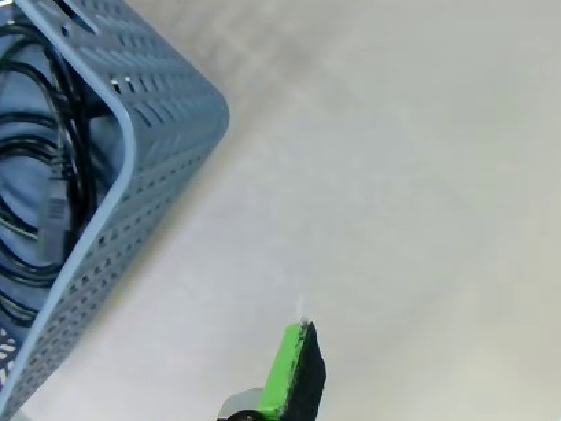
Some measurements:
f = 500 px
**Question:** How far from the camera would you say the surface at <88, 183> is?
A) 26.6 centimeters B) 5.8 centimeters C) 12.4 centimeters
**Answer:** A

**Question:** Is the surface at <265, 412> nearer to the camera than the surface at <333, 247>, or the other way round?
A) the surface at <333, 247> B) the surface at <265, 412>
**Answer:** B

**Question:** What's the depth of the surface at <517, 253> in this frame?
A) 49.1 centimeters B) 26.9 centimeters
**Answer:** B

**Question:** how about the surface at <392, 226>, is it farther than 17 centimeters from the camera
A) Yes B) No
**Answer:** A

